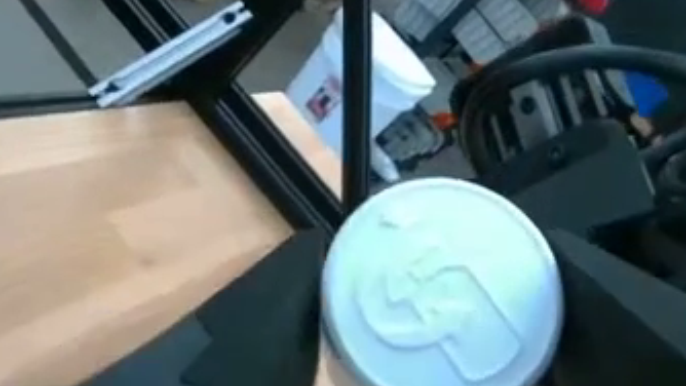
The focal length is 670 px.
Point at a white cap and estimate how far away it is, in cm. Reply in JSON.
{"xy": [440, 288], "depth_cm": 9.1}
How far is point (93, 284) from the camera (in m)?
0.394
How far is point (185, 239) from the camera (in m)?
0.483
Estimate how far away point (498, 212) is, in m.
0.096
